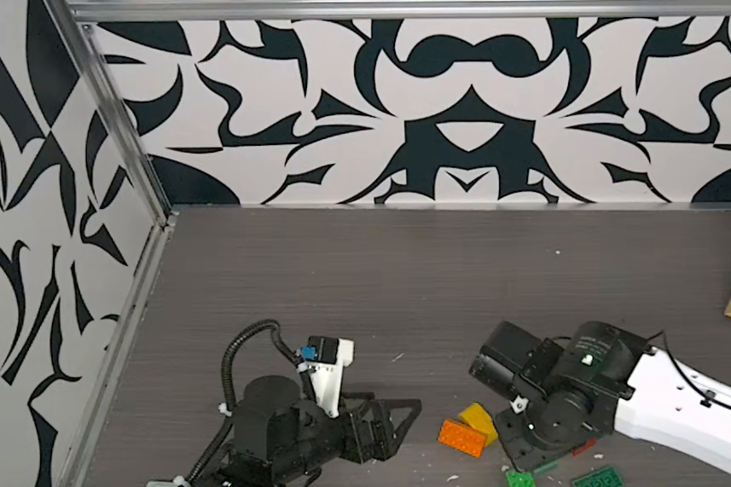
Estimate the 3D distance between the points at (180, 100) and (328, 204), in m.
0.319
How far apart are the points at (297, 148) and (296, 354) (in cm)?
55.0
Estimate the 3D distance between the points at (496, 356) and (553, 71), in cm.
62.7
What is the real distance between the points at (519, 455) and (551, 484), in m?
0.262
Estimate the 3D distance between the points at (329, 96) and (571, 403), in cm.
76.0
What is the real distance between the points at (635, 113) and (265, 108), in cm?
63.7
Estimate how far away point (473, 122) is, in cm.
112.8
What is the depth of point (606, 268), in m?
1.175
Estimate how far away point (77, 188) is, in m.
1.004
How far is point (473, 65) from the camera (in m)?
1.043
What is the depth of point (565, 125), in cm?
112.6
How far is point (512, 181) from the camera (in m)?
1.234
